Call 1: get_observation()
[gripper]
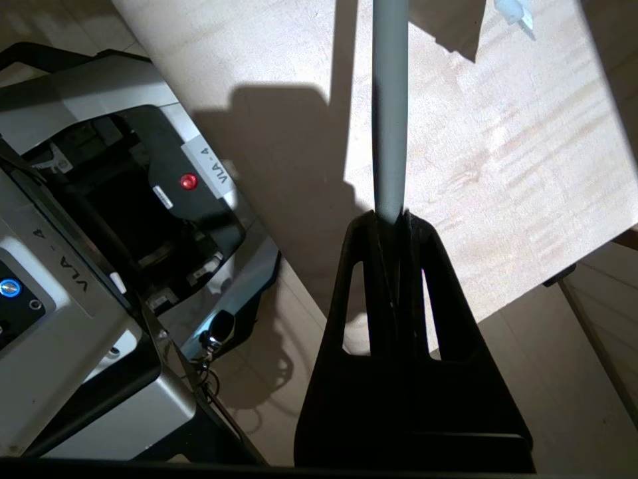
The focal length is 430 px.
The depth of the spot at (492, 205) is 24cm.
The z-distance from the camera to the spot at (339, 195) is 23cm.
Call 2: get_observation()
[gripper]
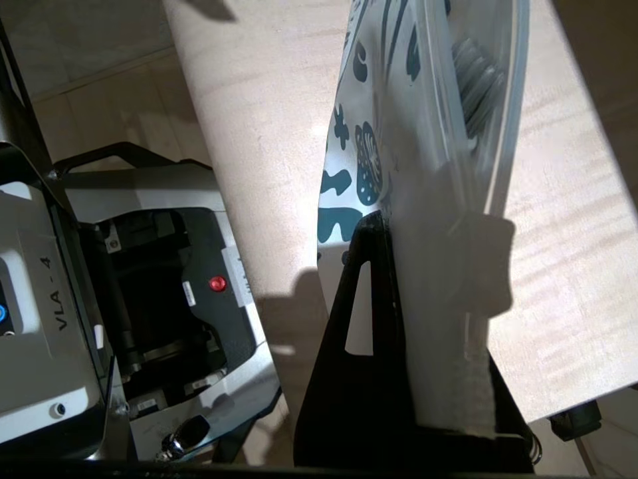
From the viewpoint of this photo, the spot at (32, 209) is 37cm away.
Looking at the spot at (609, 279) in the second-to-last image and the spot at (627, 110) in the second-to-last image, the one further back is the spot at (609, 279) in the second-to-last image.
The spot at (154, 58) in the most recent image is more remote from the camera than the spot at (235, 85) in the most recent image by 86cm.
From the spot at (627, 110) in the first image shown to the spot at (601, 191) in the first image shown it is 5cm.
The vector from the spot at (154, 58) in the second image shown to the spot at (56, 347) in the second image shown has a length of 94cm.
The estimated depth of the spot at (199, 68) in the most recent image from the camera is 24cm.
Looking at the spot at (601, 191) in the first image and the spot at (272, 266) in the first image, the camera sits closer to the spot at (601, 191) in the first image.
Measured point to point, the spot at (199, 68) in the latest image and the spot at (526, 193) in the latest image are 19cm apart.
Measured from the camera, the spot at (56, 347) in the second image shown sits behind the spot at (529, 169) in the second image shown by 12cm.
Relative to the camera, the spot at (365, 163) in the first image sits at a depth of 23cm.
